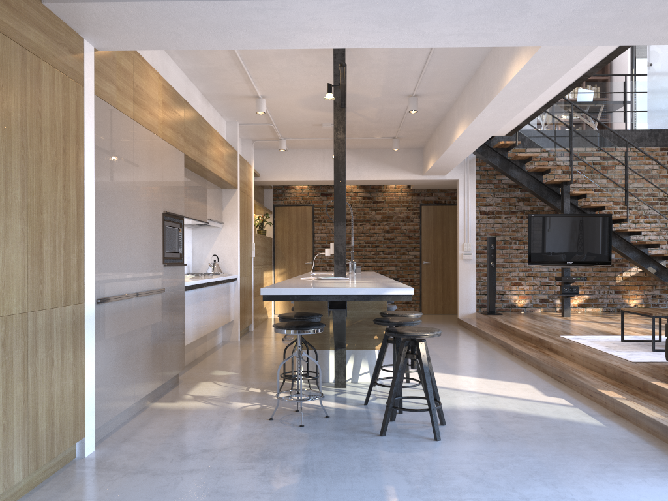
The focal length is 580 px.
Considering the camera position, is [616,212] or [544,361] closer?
[544,361]

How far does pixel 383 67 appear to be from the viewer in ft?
17.8

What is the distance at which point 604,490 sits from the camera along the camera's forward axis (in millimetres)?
2642

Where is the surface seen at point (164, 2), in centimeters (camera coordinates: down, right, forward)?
(-119, -78, 268)

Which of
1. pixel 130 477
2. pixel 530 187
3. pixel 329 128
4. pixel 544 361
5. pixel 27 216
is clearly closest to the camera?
pixel 27 216

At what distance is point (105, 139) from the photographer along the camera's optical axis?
338 cm

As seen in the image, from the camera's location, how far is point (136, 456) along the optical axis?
123 inches

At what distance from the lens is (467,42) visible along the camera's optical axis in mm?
3185

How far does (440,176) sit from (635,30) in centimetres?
639

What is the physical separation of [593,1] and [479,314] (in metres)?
6.91

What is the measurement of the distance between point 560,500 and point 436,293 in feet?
28.5

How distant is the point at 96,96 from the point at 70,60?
33 centimetres

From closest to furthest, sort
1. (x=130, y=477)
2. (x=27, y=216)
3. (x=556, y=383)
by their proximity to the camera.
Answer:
(x=27, y=216) < (x=130, y=477) < (x=556, y=383)

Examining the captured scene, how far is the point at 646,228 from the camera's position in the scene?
30.6 ft

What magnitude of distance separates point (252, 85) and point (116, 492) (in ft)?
14.5

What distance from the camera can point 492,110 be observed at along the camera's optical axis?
17.4ft

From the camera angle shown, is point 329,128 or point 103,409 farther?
point 329,128

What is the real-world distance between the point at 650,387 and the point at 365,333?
2.16m

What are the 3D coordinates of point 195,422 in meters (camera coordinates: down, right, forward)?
(1.06, -0.91, 3.78)

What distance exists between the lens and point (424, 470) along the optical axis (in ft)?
9.52

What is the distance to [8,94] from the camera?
241 cm

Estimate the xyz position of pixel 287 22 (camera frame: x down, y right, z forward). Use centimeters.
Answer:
(-119, -23, 291)

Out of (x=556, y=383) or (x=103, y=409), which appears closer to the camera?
(x=103, y=409)
